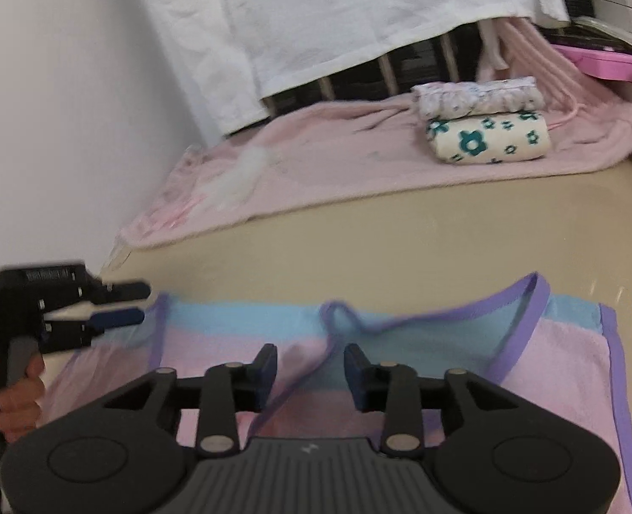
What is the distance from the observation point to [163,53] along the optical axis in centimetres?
66.7

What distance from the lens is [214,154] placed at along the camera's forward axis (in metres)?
0.664

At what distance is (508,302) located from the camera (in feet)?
0.573

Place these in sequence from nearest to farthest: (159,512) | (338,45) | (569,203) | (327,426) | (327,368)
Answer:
(159,512), (327,426), (327,368), (569,203), (338,45)

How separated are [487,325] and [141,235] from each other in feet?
1.792

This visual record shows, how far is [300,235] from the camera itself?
0.333 meters

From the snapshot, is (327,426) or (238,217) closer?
(327,426)

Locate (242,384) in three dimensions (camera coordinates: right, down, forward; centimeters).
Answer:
(-2.2, 3.8, 8.9)

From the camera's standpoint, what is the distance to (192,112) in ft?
2.556

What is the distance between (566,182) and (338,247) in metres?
0.259

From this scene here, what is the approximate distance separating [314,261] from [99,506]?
261 millimetres

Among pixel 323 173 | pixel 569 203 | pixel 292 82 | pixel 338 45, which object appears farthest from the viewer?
pixel 292 82

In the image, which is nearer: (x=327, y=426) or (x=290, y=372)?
(x=327, y=426)

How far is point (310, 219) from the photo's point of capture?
356 millimetres

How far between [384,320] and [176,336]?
0.606 feet

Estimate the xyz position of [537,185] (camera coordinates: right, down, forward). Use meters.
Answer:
(0.230, -0.078, 0.268)

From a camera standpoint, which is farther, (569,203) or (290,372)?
(569,203)

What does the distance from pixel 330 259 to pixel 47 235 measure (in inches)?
19.21

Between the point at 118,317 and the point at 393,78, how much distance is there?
61.5 cm

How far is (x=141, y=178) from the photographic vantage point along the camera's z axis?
61.7 cm

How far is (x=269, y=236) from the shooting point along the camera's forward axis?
1.169ft

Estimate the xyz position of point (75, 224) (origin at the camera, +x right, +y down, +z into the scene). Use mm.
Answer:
(-438, -66, 457)

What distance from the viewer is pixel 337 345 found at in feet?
0.634
